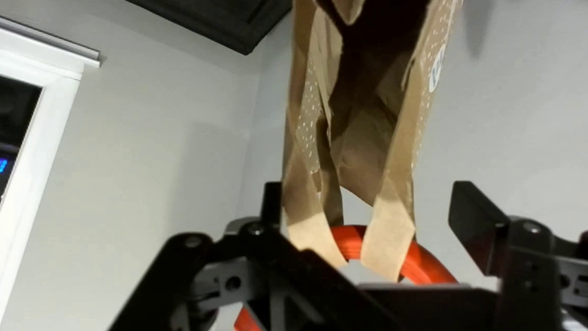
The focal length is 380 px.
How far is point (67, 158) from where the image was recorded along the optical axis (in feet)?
4.098

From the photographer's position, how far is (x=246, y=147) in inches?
60.94

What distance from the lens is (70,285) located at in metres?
1.184

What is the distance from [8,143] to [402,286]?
4.896 ft

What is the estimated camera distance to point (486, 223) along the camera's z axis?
5.32 inches

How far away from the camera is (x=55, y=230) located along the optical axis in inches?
47.22

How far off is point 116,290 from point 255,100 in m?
0.866

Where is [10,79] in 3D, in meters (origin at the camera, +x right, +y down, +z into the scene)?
(-0.921, -0.279, 1.263)

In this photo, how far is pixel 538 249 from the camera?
11.0 centimetres

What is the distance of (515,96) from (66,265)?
1.273 m

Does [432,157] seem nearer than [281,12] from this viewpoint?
Yes

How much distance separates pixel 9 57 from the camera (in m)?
1.214

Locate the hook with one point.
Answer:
(350, 240)

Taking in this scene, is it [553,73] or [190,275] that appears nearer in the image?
[190,275]

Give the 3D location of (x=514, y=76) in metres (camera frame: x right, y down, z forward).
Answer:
(0.337, -0.136, 0.581)

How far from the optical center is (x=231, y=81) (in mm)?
1556

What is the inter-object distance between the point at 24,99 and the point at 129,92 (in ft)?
1.045

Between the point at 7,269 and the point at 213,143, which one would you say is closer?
the point at 7,269
